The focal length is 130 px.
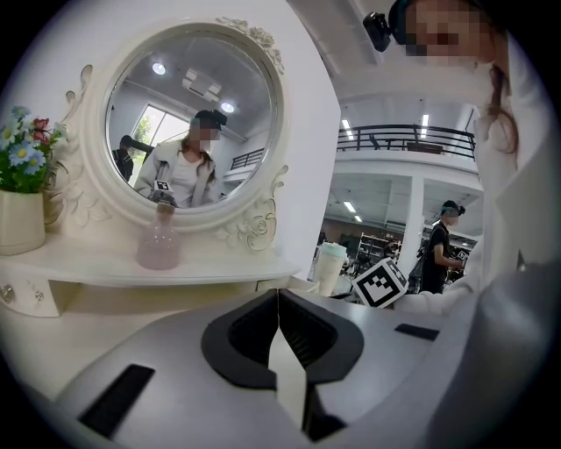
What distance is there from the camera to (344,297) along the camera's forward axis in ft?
0.719

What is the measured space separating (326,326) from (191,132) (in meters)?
0.398

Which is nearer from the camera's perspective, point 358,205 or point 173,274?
point 173,274

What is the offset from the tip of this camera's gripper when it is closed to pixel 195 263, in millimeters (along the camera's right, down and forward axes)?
(-175, 27, 125)

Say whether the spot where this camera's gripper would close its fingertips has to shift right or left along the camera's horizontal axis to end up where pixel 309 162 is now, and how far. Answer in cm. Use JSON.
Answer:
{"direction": "right", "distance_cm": 14.3}

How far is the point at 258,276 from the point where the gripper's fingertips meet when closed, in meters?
0.181

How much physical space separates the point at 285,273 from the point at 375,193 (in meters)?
3.726

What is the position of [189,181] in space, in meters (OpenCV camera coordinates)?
(-0.203, -0.096, 0.264)

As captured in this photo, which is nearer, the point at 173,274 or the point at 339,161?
the point at 173,274

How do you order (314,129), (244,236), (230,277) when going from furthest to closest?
1. (314,129)
2. (244,236)
3. (230,277)

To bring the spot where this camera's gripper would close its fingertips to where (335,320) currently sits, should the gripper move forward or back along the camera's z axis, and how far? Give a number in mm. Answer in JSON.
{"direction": "back", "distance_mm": 52}

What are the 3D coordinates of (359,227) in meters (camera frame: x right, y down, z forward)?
(2.830, 0.133, 4.153)

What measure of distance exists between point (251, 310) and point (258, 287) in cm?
24.5

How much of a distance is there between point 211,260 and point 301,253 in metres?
0.511

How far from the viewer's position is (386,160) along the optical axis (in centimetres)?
190.3

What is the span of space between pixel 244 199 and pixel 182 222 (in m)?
0.161

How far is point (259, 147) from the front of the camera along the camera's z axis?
1.255 ft

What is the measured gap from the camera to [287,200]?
0.512 meters

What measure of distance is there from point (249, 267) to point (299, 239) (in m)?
0.391

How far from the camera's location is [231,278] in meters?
0.235

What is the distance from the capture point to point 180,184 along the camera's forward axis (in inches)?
9.78

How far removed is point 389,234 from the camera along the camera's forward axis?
11.999 ft

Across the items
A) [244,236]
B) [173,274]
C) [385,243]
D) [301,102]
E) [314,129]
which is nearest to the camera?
[173,274]

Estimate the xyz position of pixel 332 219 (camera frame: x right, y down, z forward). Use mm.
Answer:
(2023, -151, 4690)

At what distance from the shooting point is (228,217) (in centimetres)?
31.6

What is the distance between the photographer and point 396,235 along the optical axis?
3.544m

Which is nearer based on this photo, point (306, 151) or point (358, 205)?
point (306, 151)
